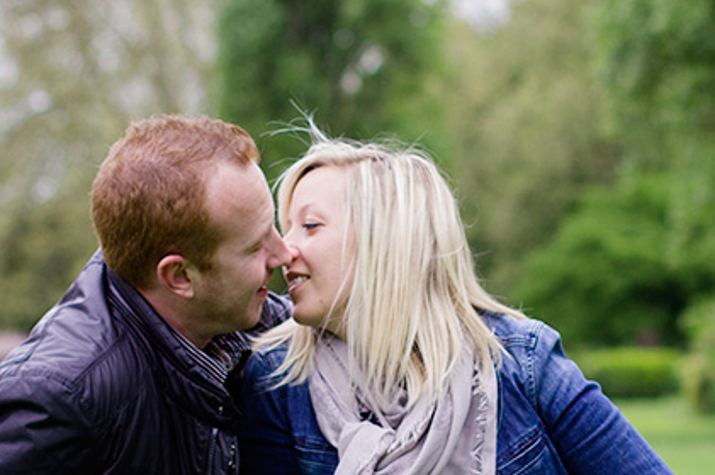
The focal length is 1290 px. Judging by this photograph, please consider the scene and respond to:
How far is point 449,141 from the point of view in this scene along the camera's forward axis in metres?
24.7

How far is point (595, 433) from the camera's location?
3.21 m

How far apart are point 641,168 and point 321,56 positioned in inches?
249

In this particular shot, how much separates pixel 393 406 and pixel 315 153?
709mm

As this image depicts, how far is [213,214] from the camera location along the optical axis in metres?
3.19

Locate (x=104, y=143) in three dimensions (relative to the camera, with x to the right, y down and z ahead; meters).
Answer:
(-5.13, -1.90, 26.72)

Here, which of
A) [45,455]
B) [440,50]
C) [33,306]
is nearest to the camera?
[45,455]

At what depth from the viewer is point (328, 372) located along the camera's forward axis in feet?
10.9

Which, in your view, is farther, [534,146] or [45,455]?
[534,146]

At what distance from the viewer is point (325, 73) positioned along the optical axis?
2446cm

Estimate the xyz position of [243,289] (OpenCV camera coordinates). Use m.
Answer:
(-0.29, 0.13, 3.27)

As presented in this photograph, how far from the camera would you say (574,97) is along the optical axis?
37826 mm

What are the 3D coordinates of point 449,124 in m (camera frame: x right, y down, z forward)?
(2.77, -3.39, 38.96)

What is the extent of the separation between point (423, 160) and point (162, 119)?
691 millimetres

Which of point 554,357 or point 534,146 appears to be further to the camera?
point 534,146

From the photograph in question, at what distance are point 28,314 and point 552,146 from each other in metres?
15.9

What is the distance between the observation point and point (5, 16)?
26.1 metres

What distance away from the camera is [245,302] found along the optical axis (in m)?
3.30

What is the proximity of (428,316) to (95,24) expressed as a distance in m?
24.4

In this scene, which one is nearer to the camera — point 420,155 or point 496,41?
point 420,155

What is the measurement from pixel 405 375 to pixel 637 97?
18202 mm

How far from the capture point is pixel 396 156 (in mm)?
3420

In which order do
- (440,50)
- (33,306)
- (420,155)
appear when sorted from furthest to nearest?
1. (33,306)
2. (440,50)
3. (420,155)
